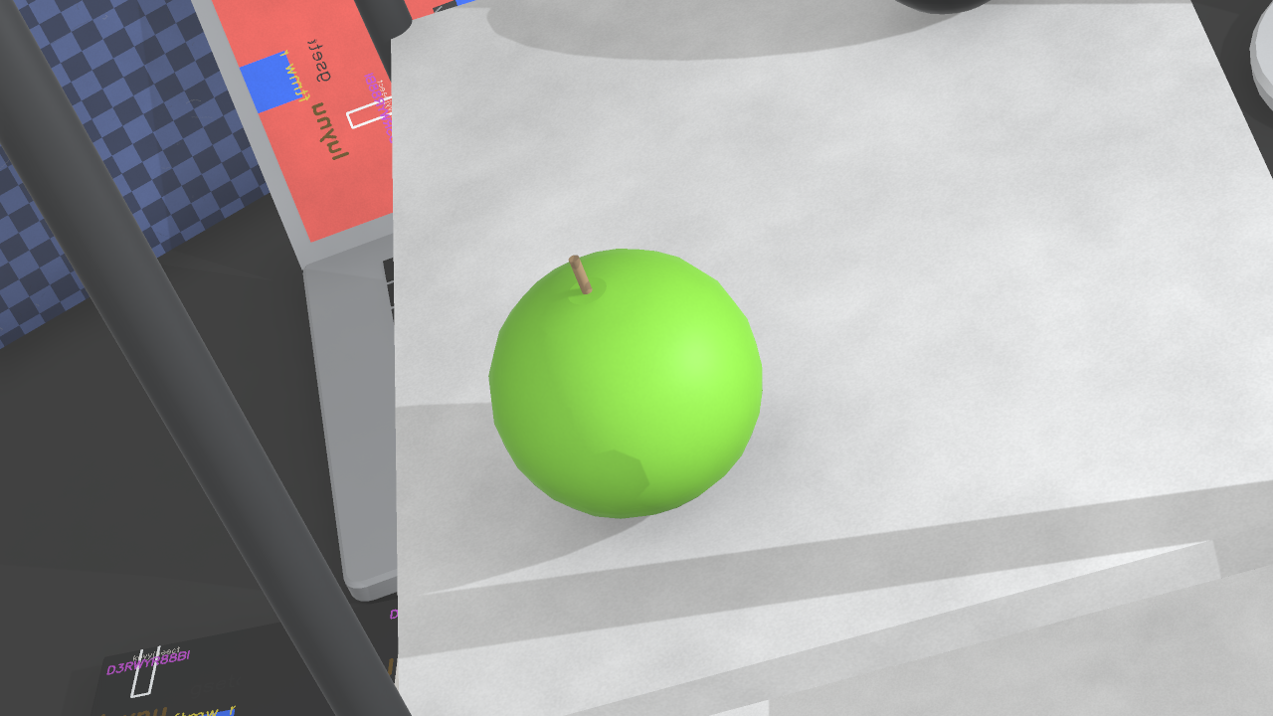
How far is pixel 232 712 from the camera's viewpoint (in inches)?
39.84

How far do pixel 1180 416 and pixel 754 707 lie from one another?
14.33 inches

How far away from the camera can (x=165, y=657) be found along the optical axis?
1.047m

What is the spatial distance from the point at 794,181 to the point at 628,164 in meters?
0.055

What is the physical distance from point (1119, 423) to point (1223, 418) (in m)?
0.024

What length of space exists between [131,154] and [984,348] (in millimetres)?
707

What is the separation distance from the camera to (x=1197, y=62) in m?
0.688

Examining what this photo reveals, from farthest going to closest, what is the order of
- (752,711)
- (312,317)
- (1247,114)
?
(312,317) → (1247,114) → (752,711)

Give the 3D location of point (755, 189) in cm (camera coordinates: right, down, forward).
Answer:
(3.3, -4.6, 70.5)

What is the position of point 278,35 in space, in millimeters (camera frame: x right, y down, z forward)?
(-166, -150, 1188)

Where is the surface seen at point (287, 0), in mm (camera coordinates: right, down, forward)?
(-161, -165, 1184)

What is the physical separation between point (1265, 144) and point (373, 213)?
411mm

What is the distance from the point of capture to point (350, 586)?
1.046 m

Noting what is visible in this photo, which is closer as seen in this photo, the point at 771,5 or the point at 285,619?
the point at 285,619

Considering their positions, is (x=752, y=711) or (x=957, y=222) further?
(x=752, y=711)

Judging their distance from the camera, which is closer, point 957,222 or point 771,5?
point 957,222

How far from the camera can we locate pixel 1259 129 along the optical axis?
110.0cm

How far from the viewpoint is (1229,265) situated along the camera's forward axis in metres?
0.626

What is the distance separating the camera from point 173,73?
1237mm

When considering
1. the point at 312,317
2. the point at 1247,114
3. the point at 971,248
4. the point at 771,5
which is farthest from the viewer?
the point at 312,317

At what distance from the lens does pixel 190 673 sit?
103.6cm

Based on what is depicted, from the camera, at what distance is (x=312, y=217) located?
1.211 meters

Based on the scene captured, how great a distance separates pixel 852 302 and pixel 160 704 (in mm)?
470
